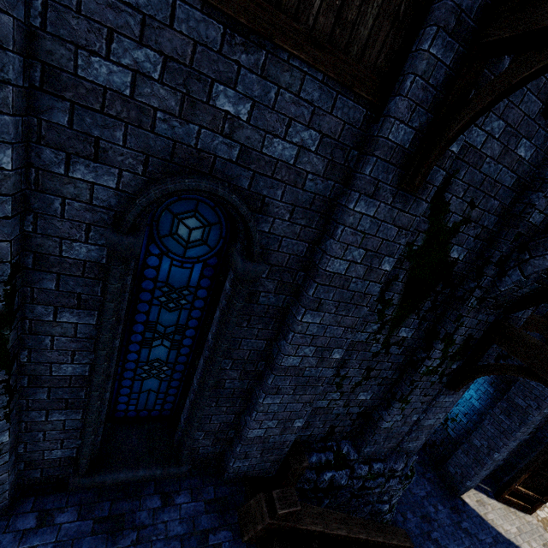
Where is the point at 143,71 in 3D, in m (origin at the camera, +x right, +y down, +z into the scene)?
(-1.02, -1.58, 2.14)

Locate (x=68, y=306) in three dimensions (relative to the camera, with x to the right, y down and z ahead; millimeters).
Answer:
(-2095, 328, 2799)

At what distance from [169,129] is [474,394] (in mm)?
12418

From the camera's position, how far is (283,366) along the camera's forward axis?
378 cm

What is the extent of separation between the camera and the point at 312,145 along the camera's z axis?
2.80 metres

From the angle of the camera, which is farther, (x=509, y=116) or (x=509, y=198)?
(x=509, y=198)

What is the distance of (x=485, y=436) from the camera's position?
359 inches

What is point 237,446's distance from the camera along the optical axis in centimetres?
439

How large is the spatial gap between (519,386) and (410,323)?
7.17 metres

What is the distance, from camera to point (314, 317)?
353 cm

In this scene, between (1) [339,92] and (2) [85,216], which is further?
(1) [339,92]

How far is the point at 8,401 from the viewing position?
9.21 feet

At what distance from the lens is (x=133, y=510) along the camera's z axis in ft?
12.9

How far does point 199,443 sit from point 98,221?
379 centimetres

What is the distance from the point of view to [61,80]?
202 cm

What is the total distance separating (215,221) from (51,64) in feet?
5.99

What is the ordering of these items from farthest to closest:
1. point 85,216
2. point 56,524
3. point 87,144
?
point 56,524, point 85,216, point 87,144

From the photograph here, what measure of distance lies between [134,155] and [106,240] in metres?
0.77

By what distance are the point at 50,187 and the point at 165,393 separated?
331 cm

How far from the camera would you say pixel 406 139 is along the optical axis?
2775 mm

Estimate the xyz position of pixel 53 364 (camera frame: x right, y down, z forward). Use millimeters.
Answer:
(-2447, 1003, 3041)

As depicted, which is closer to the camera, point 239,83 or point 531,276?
point 239,83

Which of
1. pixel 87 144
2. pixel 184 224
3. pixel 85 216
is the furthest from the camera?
pixel 184 224
